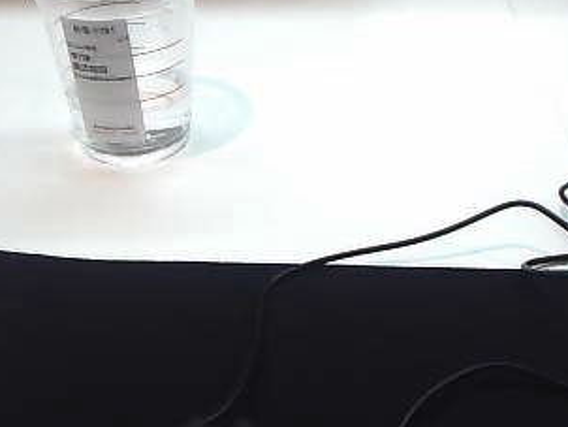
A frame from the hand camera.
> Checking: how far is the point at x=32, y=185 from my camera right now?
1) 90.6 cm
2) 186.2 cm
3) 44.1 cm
3
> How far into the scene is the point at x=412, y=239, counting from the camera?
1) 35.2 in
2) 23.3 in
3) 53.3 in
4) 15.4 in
4
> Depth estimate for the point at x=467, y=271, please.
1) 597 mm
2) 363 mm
2
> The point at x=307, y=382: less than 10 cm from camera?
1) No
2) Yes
1
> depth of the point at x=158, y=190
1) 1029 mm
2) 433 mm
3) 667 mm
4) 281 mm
2
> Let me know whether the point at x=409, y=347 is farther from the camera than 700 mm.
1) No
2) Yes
1
